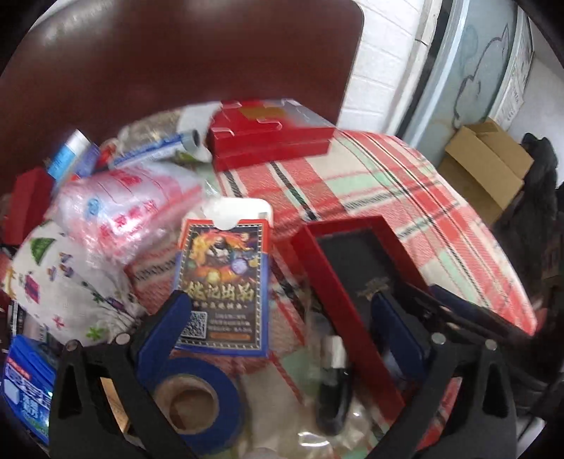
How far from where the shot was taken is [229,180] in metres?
0.19

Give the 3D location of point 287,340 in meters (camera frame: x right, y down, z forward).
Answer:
(0.003, 0.067, 0.121)

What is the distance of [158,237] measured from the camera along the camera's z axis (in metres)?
0.12

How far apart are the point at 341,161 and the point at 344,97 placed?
148 mm

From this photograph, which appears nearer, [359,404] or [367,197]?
[359,404]

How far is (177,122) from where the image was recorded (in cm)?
16.1

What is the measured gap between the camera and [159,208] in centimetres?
12.0

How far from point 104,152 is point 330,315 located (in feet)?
0.93

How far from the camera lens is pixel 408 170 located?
28.2cm

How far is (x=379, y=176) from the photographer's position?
0.825 ft

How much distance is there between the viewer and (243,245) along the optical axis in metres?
0.14

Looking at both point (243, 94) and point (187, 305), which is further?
point (243, 94)

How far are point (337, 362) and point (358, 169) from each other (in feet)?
0.71

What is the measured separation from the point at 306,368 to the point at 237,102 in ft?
0.94

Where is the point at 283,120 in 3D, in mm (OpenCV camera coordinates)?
(1, -119, 212)

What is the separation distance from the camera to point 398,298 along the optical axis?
5.46 inches

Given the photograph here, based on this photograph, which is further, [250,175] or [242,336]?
[250,175]
